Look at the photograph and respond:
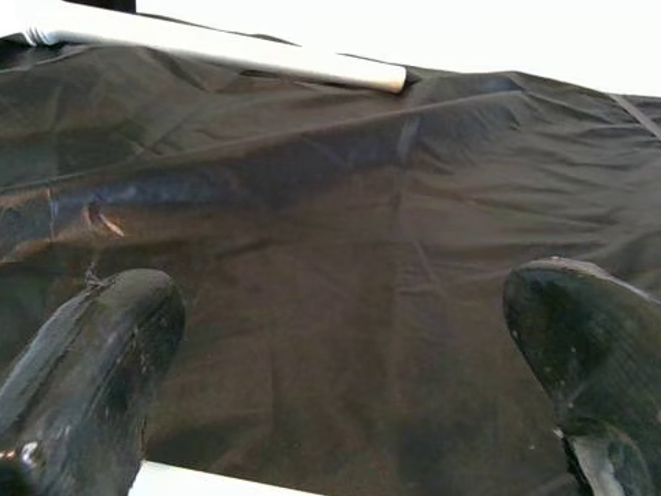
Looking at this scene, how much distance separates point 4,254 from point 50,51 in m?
0.309

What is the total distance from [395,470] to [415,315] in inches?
2.85

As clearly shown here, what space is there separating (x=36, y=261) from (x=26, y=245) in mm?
13

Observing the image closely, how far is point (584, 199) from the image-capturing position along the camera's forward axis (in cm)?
33.4

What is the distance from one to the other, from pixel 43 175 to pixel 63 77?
0.144m

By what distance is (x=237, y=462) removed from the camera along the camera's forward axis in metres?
0.151

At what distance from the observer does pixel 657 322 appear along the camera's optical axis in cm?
7.1

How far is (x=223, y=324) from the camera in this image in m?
0.199

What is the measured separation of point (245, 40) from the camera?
0.466 meters

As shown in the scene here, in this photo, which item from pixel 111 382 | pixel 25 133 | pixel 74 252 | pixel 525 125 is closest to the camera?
pixel 111 382

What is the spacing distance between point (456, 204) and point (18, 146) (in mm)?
247

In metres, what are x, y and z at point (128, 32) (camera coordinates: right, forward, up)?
(-0.167, 0.446, 0.179)

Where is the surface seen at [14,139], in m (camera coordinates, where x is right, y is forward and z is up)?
(-0.181, 0.306, 0.062)

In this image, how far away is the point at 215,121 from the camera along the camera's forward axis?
0.389 meters

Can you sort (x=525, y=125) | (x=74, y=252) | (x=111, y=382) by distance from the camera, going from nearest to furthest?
(x=111, y=382) → (x=74, y=252) → (x=525, y=125)

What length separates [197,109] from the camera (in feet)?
1.329

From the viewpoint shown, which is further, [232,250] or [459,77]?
[459,77]

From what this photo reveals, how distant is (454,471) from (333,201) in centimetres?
16.4

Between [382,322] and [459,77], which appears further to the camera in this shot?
[459,77]

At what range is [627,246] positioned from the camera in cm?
28.9

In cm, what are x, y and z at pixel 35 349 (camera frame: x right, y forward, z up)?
(-3.6, 6.5, -1.2)

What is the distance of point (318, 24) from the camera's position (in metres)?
0.644

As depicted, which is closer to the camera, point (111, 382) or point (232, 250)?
point (111, 382)
